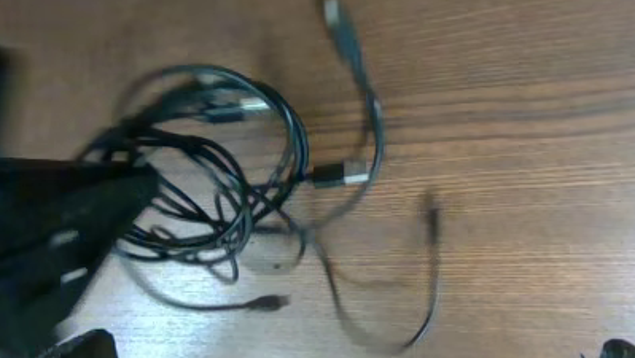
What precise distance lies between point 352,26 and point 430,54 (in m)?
0.05

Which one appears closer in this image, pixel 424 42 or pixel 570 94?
pixel 570 94

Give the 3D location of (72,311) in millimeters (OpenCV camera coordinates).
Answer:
(-110, 60, 244)

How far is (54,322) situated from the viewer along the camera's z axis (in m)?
0.23

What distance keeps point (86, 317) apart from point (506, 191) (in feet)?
1.21

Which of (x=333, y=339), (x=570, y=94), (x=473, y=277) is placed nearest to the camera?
(x=570, y=94)

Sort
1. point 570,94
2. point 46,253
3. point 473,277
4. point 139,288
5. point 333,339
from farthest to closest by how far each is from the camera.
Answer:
point 139,288, point 333,339, point 473,277, point 570,94, point 46,253

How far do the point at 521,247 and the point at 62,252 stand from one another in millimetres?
231

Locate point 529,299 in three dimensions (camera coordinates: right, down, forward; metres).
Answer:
(0.125, 0.071, 0.295)

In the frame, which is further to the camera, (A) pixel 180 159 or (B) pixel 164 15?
(A) pixel 180 159

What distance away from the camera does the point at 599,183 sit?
0.26 meters

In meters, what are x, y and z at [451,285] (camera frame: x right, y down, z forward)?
(0.083, 0.065, 0.312)

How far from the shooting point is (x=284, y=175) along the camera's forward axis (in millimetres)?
335

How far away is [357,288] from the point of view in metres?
0.34

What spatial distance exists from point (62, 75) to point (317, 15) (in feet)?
0.67

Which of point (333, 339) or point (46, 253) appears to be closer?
point (46, 253)

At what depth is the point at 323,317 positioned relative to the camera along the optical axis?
359 millimetres

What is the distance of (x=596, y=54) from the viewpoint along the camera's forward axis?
242 millimetres

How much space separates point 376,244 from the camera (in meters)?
0.32

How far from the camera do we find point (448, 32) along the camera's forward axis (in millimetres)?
268

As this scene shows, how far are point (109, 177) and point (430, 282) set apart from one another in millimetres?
192

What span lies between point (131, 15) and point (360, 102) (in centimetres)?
16.5

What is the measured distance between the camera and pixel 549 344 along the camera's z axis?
11.72 inches
